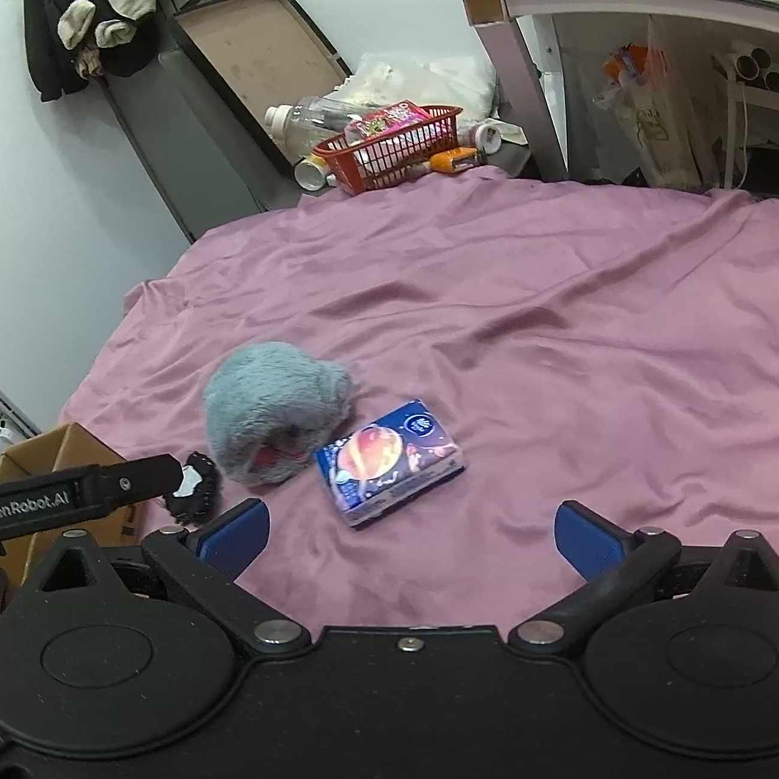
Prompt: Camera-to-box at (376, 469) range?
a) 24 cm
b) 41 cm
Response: a)

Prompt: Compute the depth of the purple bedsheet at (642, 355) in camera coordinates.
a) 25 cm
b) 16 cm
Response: a)

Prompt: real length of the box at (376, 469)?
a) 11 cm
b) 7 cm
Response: b)

